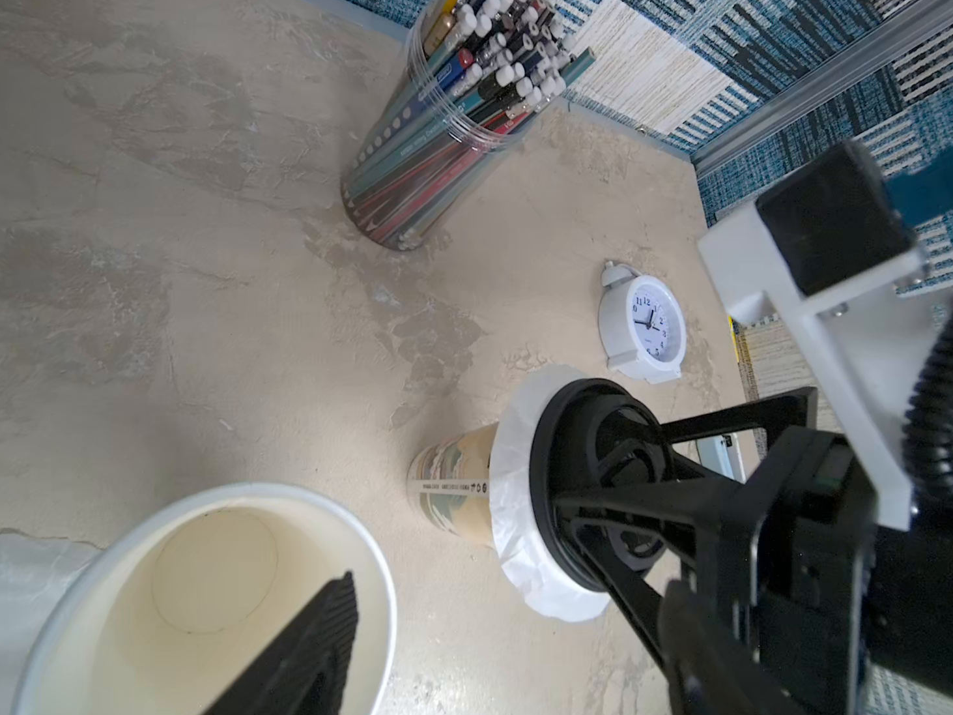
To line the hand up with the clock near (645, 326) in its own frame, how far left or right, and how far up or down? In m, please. 0.155 meters right and 0.107 meters down
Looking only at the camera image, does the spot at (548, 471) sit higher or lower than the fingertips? Higher
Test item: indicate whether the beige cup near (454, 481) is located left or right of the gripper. Left
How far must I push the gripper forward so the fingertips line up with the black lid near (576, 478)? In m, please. 0.083 meters
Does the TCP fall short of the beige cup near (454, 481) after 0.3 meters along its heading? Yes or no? No
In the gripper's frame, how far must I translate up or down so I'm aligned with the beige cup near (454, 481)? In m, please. 0.096 meters down
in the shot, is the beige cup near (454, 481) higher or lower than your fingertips Higher
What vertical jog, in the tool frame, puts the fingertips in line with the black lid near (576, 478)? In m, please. 0.040 meters down
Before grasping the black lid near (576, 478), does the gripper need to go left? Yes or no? No
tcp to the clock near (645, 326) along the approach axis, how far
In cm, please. 39.8 centimeters
